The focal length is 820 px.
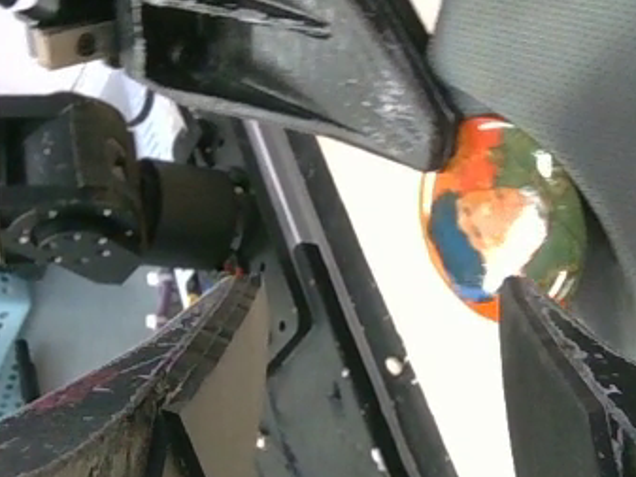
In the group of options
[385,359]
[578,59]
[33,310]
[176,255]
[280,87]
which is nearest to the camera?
[578,59]

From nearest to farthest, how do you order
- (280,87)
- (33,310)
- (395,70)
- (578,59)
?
(578,59) < (395,70) < (280,87) < (33,310)

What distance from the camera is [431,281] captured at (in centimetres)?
37.5

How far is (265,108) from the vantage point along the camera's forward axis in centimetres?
18.8

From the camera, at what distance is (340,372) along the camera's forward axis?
1.379ft

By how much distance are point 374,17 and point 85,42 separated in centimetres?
7.7

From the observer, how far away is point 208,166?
53.8 centimetres

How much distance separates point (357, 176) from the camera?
430 mm

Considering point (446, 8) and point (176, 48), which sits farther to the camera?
point (176, 48)

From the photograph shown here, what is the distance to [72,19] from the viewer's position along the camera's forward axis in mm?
198

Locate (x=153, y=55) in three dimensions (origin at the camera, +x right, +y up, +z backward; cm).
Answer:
(-3.9, 4.4, -19.9)

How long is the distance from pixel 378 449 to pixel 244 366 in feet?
0.899

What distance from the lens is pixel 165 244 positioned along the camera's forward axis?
1.530 ft

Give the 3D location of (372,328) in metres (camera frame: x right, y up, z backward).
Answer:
(0.029, -0.045, -0.416)

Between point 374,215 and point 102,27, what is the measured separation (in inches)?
9.16

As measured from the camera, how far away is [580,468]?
0.087 metres

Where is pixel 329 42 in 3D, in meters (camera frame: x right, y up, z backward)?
(0.003, 0.042, -0.173)

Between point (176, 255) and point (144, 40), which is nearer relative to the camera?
point (144, 40)

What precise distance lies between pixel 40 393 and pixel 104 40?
1.977 ft

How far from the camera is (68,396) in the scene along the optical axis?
0.311 ft

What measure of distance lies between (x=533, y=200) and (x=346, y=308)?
0.924ft

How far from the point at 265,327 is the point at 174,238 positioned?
32.3 centimetres

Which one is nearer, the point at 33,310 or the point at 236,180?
the point at 236,180
